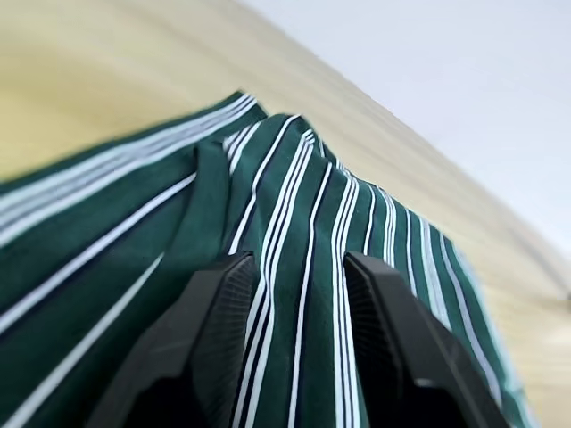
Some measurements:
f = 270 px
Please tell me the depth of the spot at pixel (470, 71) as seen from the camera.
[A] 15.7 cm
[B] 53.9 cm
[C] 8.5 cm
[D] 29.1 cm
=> [B]
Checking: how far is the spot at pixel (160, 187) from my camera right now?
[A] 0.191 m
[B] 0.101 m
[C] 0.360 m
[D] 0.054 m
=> [B]
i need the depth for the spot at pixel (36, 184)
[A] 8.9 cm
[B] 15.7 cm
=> [A]
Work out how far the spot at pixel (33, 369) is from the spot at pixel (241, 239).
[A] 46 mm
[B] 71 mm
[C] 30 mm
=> [B]
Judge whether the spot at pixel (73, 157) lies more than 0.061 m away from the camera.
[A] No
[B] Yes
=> [B]
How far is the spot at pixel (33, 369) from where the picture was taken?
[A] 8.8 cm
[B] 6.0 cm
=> [B]
